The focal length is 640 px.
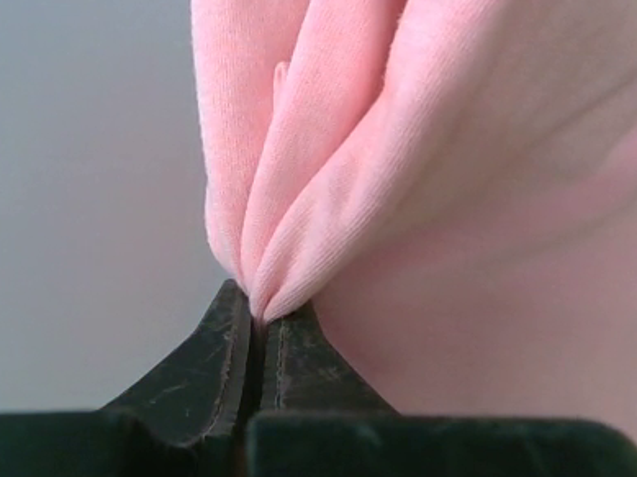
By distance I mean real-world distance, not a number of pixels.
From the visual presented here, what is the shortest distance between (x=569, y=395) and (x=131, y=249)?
12.18 inches

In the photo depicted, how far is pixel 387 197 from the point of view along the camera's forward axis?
0.107m

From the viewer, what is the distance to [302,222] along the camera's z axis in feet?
0.363

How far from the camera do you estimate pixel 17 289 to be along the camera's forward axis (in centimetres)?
37.7

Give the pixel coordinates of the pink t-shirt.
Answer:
[503,182]

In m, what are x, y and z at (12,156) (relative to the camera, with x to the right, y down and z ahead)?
(-0.180, -0.048, 0.367)

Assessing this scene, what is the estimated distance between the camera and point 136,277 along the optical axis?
42.8 centimetres

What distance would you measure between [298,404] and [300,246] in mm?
38

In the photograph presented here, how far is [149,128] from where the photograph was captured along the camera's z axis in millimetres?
423

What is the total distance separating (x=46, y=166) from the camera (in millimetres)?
381

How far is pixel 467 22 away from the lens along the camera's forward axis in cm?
10.7

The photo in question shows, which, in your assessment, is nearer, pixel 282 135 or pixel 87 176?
pixel 282 135

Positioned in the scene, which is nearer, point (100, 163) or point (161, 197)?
point (100, 163)

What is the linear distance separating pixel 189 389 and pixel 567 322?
0.433 ft

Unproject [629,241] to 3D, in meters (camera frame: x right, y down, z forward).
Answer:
(0.090, 0.001, 0.188)

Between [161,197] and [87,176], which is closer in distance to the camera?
[87,176]

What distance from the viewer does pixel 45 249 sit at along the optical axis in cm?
38.5

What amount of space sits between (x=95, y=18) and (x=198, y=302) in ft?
0.666
